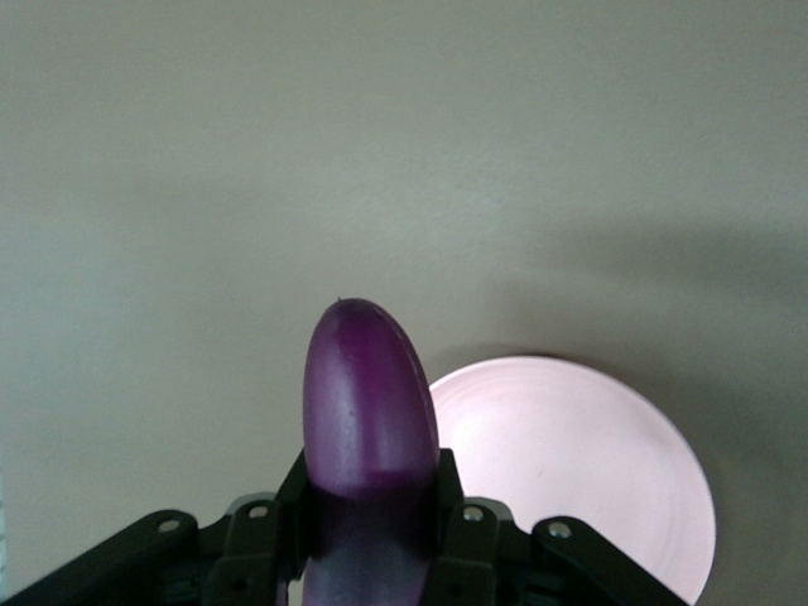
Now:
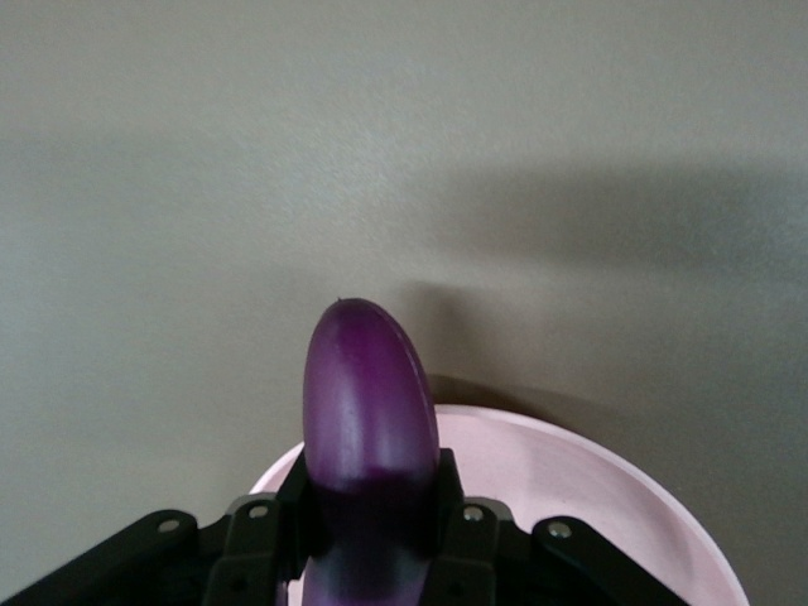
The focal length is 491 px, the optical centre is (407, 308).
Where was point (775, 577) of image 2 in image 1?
[734, 479]
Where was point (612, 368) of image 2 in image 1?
[630, 341]
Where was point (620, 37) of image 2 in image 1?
[637, 150]
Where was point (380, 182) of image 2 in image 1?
[492, 226]
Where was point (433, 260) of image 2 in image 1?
[522, 273]
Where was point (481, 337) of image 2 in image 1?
[549, 321]
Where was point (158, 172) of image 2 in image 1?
[354, 215]
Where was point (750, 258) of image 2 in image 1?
[714, 277]
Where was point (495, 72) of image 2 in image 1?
[563, 166]
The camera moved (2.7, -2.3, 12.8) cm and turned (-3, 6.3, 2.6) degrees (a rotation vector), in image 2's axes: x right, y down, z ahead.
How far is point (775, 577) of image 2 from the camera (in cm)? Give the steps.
Same point in image 1: (734, 479)
Lens distortion: small
Corrected for the turn = (734, 479) rotated by (3, -6.3, -2.6) degrees = (663, 428)
Shift in y = 428 - 577 = -149 px
Pixels from centre = 428 - 308 = 120 px
Depth = (focal length · move down - pixels from centre · move ahead) / shift = (491 · (-2.3) - 120 · 12.8) / (-149) = (-1129.3 - 1536) / (-149) = -2665.3 / (-149) = 17.9 cm
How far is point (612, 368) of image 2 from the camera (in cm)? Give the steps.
Same point in image 1: (630, 341)
Lens distortion: small
Corrected for the turn = (630, 341) rotated by (3, -6.3, -2.6) degrees = (568, 306)
Shift in y = 306 - 368 = -62 px
Pixels from centre = 306 - 308 = -2 px
Depth = (focal length · move down - pixels from centre · move ahead) / shift = (491 · (-2.3) - (-2) · 12.8) / (-62) = (-1129.3 - (-25.6)) / (-62) = -1103.7 / (-62) = 17.8 cm
